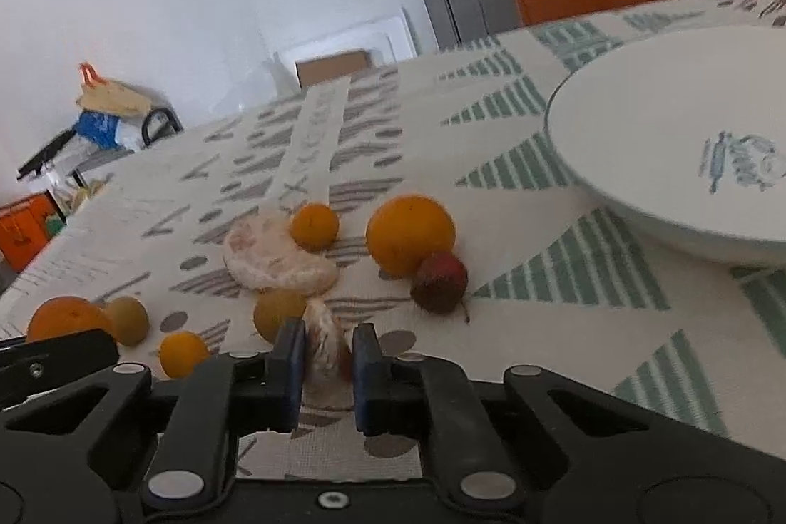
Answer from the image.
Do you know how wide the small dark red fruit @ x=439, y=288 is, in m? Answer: approx. 0.020 m
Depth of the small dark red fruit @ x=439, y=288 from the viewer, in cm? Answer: approx. 20.3 cm
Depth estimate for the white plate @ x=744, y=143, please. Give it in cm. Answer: approx. 20.7 cm
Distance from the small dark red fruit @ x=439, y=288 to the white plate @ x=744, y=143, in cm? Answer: approx. 17.6 cm
